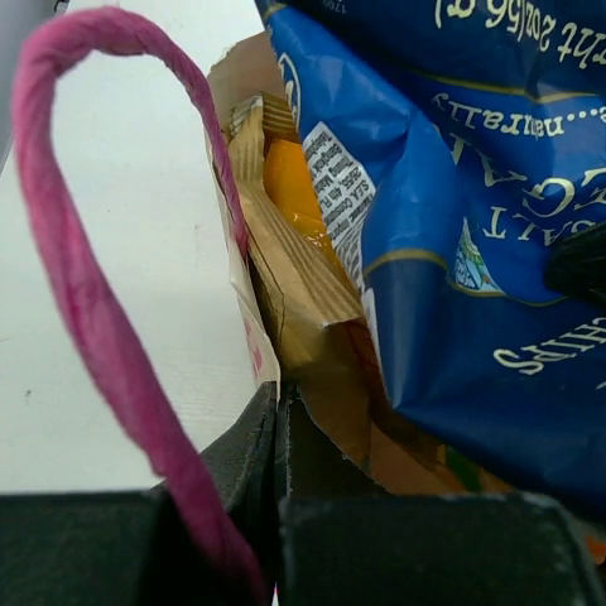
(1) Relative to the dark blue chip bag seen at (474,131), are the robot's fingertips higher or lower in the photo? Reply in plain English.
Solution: In the photo, the robot's fingertips appear lower than the dark blue chip bag seen at (474,131).
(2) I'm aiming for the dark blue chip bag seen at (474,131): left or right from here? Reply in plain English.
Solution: With the gripper as reference, the dark blue chip bag seen at (474,131) sits to the right.
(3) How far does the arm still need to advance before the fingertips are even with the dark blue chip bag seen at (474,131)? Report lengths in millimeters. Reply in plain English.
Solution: Ignoring sideways offset, the dark blue chip bag seen at (474,131) is ahead of the fingertips along the gripper's pointing direction by 28 mm.
